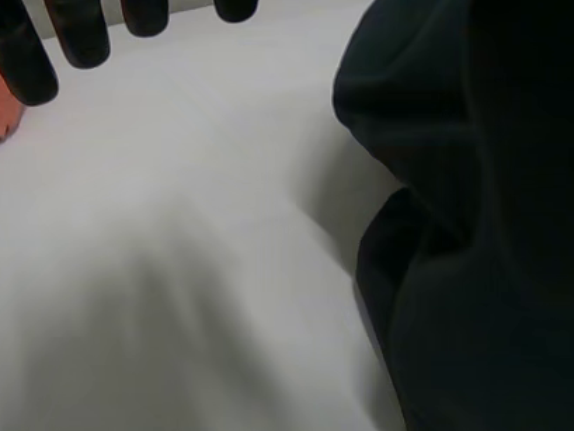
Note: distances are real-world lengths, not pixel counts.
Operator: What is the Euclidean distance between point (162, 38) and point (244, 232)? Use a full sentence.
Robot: The vector from point (162, 38) to point (244, 232) has a length of 41.1 cm.
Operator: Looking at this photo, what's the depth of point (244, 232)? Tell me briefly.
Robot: In camera coordinates, point (244, 232) has a depth of 26.7 cm.
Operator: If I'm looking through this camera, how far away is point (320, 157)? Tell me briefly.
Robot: In camera coordinates, point (320, 157) has a depth of 32.5 cm.
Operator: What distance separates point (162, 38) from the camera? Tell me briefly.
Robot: Looking through the camera, point (162, 38) is about 60.4 cm away.
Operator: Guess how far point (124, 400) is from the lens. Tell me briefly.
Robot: Measured from the camera, point (124, 400) is 18.7 cm away.
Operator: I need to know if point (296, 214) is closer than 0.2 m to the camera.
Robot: No.
